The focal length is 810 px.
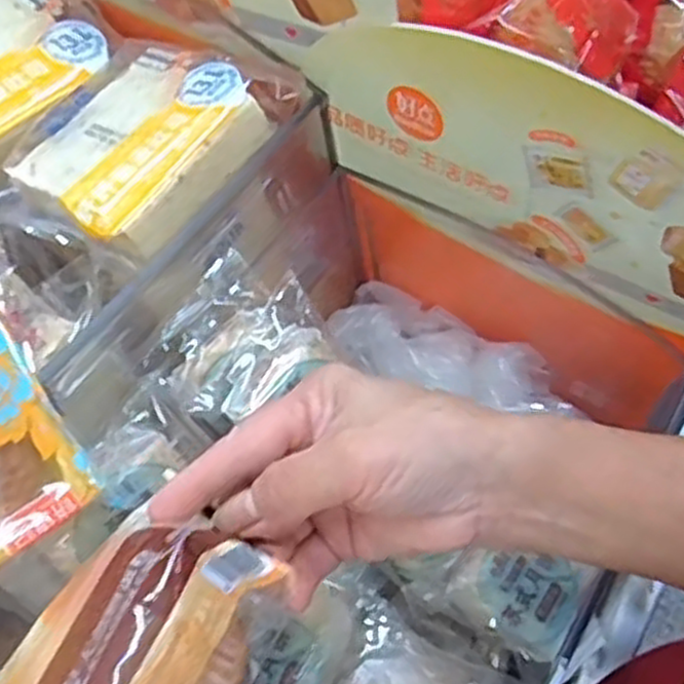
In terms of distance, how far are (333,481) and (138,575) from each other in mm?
70

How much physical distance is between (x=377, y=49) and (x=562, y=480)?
0.774ft

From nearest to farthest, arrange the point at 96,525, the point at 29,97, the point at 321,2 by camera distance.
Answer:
the point at 96,525 < the point at 321,2 < the point at 29,97

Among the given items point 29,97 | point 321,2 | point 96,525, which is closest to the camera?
point 96,525

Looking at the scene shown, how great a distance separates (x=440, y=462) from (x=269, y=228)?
22.9cm

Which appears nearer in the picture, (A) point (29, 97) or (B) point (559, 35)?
(B) point (559, 35)

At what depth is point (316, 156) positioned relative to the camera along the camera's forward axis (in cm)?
49.0

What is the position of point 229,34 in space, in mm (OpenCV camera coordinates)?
(-62, -175, 464)

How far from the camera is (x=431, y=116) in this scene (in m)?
0.419

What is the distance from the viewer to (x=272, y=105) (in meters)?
0.428

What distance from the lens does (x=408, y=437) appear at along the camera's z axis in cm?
28.5

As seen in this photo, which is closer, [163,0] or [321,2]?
[321,2]

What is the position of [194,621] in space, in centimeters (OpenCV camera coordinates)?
(-4.7, 9.0, 27.2)

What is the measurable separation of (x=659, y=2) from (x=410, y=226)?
0.697 ft

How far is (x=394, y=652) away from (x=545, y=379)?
237 mm

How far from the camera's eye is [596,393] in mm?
530

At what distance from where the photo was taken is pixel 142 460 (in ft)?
1.238

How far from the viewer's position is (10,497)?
33.5 cm

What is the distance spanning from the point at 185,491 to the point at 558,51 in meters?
0.279

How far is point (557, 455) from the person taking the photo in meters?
0.303

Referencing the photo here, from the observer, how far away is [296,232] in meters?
0.501

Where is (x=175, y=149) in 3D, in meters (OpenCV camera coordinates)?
(-0.080, -0.094, 0.403)
